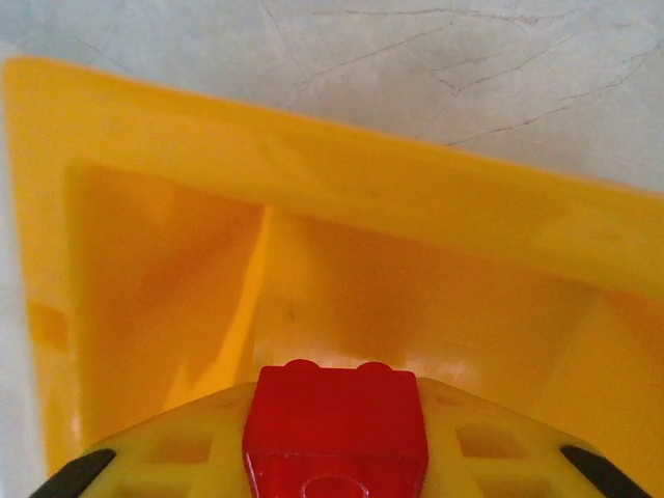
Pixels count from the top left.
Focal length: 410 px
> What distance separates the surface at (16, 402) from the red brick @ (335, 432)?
202 millimeters
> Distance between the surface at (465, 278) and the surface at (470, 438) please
60 millimeters
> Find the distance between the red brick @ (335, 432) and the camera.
67 millimeters
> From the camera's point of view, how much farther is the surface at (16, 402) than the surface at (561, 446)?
132 millimeters
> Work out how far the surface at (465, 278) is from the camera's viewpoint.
122 millimeters
